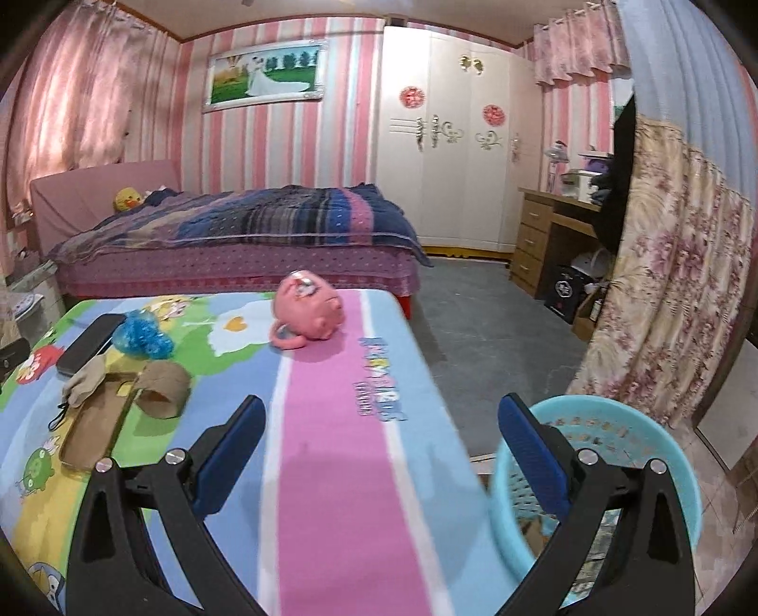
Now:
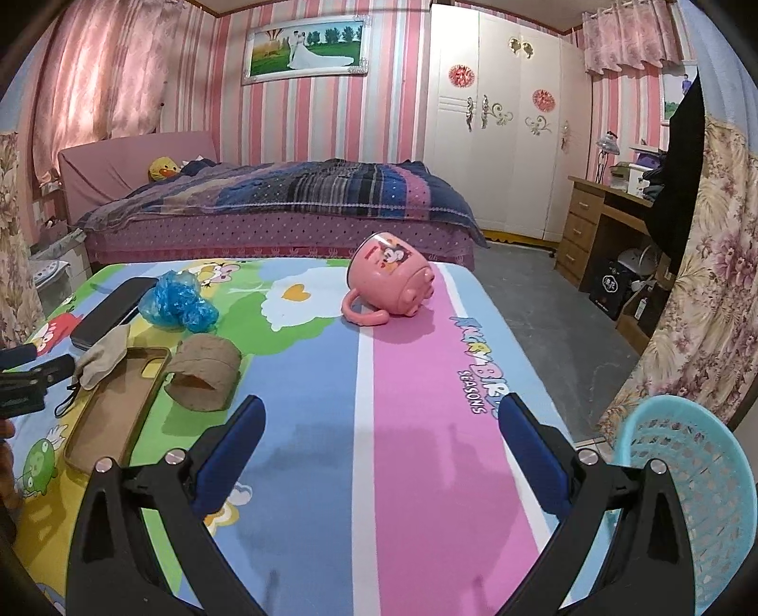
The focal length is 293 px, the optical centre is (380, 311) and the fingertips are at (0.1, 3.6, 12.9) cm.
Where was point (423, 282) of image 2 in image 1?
[331, 311]
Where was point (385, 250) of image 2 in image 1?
[299, 286]
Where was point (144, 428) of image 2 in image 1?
[120, 433]
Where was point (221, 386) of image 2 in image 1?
[176, 399]
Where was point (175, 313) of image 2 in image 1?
[141, 345]
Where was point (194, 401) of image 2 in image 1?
[156, 411]
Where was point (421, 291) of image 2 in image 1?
[332, 318]
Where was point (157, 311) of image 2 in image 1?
[127, 343]
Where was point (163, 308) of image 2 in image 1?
[131, 340]
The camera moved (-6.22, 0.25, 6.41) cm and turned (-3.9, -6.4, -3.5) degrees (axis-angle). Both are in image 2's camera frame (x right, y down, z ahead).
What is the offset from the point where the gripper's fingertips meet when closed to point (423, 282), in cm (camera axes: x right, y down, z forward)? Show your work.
Same point in image 1: (331, 311)
Lens distortion: small
Without the rotation = (331, 311) rotated by (3.9, 6.4, 3.5) degrees = (365, 289)
Disparity in x = 365 − 423 = -58 px
Pixels from centre = 365 − 380 = -15 px
Depth = (focal length × move right − pixels from centre × move ahead) / disparity = (293 × (-6.22) − (-15) × 6.41) / (-58) = (-1822.46 − (-96.15)) / (-58) = -1726.31 / (-58) = 29.8 cm
Right of the camera = (x − centre x) × depth / focal length = (423 − 380) × 29.8 / 293 = 4.4 cm
Down from the camera = (y − centre y) × depth / focal length = (282 − 311) × 29.8 / 293 = -2.9 cm
Offset = (right, down, depth) − fingertips = (4.4, -2.9, 29.8) − (0.1, 3.6, 12.9) = (4.3, -6.5, 16.9) cm
If I closed now, would that point be between the fingertips? no
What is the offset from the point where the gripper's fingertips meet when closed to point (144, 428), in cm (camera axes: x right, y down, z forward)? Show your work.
Same point in image 1: (120, 433)
Lens distortion: too large to triangulate
Depth by eye ≈ 15.7 cm
Right of the camera ≈ -18.3 cm
Down from the camera ≈ 9.1 cm
Offset = (right, down, depth) − fingertips = (-18.3, 9.1, 15.7) − (0.1, 3.6, 12.9) = (-18.4, 5.5, 2.8) cm
If I closed now, would that point be between the fingertips? no
